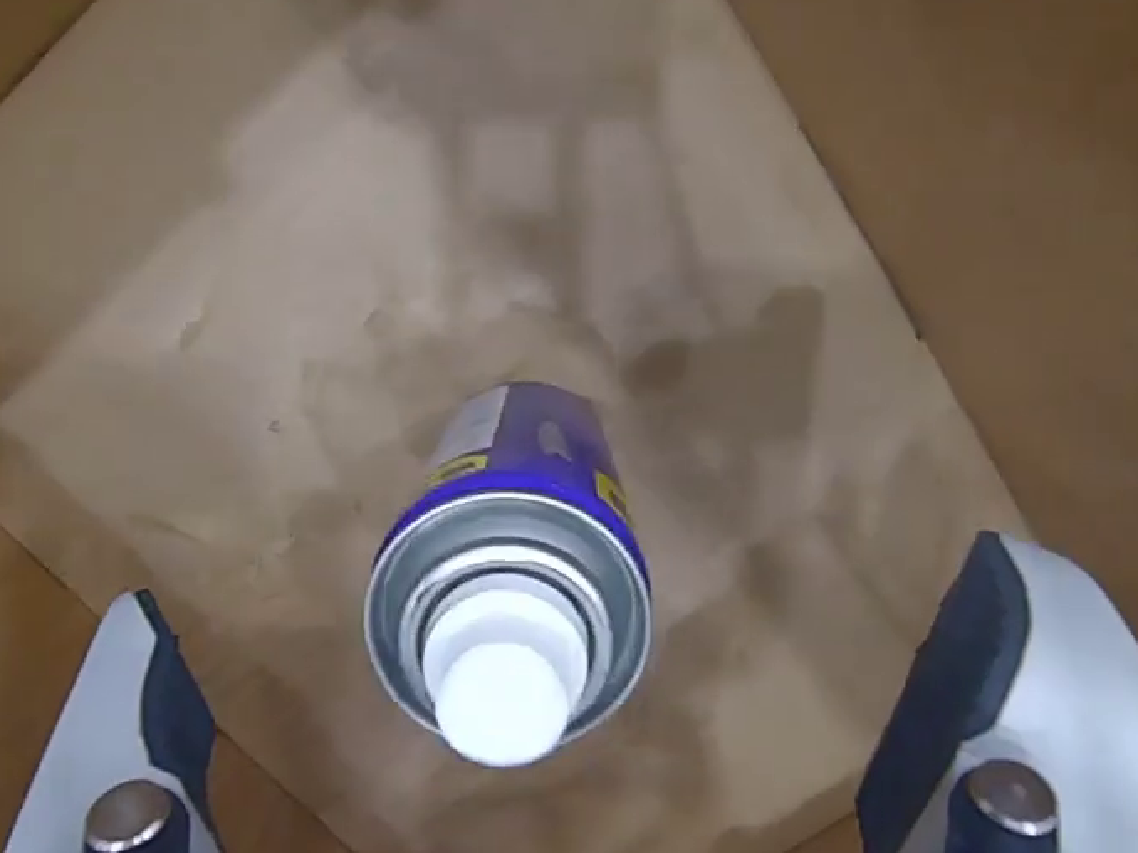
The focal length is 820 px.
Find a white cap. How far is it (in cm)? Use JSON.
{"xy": [504, 659], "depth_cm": 10.5}
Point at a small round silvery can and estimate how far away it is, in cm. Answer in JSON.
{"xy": [512, 585], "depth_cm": 11.1}
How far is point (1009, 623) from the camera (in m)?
0.088
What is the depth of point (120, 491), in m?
0.215
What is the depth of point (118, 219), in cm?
19.4
